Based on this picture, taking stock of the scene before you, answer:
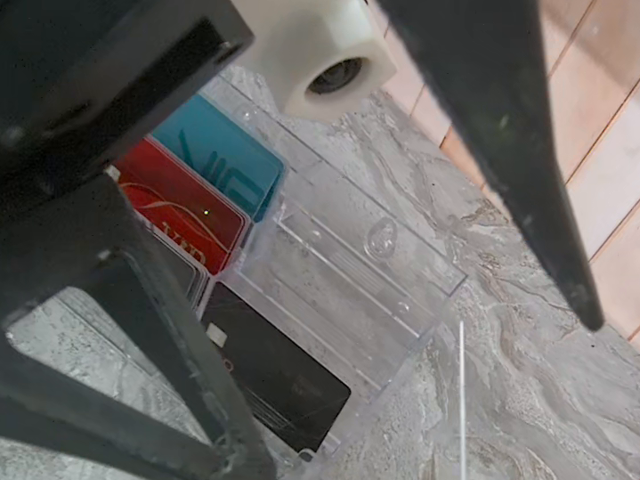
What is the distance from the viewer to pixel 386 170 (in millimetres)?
552

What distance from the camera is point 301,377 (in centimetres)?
30.8

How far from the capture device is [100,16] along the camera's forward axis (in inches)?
3.05

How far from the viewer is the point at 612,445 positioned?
394mm

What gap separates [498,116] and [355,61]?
0.414ft

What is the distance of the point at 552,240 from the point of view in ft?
0.29

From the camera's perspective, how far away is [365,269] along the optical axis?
32.7 centimetres

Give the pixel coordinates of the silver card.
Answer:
(463, 461)

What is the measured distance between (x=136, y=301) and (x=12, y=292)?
29mm

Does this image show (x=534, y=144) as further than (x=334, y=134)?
No

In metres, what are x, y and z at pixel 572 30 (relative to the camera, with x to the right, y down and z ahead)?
(0.230, -0.178, 0.536)

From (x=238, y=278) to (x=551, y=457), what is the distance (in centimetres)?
22.9

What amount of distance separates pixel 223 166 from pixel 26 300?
0.22m

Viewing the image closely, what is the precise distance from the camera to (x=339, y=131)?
0.57m

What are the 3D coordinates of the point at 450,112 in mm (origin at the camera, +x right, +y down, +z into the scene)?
(17, -15, 78)

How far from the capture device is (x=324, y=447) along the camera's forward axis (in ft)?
1.06
